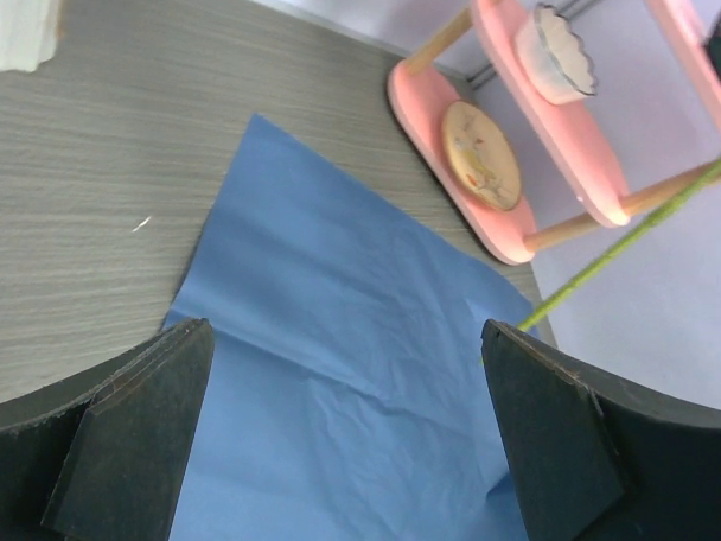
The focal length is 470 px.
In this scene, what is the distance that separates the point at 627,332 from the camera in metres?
0.778

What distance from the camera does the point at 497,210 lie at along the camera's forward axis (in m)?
0.781

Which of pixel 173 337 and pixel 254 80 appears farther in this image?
pixel 254 80

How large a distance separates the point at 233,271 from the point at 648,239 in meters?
0.661

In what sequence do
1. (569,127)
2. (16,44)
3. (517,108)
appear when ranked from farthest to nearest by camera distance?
(517,108)
(569,127)
(16,44)

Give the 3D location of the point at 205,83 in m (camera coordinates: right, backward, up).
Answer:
(-0.175, -0.522, 0.211)

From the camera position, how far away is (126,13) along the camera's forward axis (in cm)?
48.5

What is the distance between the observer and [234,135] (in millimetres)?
524

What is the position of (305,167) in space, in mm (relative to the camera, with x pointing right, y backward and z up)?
(-68, -577, 127)

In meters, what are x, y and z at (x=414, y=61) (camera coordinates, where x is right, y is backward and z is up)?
(0.084, -0.724, 0.327)

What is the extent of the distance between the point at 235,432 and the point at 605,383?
0.388 metres

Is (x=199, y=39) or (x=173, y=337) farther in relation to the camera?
(x=199, y=39)

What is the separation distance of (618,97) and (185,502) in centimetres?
85.7

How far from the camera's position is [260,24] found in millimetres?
608

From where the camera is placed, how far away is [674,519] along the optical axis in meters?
0.065

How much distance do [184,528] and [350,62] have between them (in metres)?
0.636

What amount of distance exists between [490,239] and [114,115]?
1.790ft

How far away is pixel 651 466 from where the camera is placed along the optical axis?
65 mm

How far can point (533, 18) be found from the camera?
58.4cm

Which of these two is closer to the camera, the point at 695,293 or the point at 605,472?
the point at 605,472

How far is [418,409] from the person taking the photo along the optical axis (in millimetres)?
565

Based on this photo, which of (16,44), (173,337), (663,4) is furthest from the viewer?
(663,4)

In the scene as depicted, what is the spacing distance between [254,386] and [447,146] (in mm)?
459
